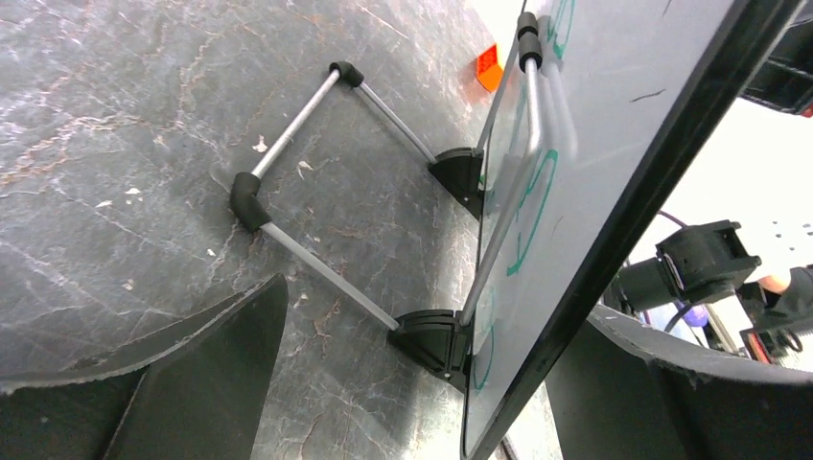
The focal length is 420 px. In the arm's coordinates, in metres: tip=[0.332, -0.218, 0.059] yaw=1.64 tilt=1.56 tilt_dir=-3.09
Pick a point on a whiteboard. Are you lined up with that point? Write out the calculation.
Whiteboard: at (625, 47)
Spot straight below the gripper: (407, 283)
Offset right in the picture ≈ -0.028 m (measured parallel to the ground, though from here the point appears right of the landing spot)
Offset up in the picture ≈ 0.002 m
Picture right, in the arm's axes = (cos(yaw), sin(yaw)) = (cos(1.64), sin(1.64)) = (-0.069, 0.998)
Picture up, in the arm's axes = (-sin(yaw), cos(yaw)) = (-0.998, -0.069)
Move = offset right × picture right + offset up × picture up = -0.028 × (-0.069, 0.998) + 0.002 × (-0.998, -0.069) = (0.000, -0.028) m
Goal = tip + move = (0.332, -0.218) + (0.000, -0.028) = (0.332, -0.246) m
Distance to move = √(0.000² + (-0.028)²) = 0.028 m
Lined up (within 0.02 m)? 0.028 ≥ 0.02, so no
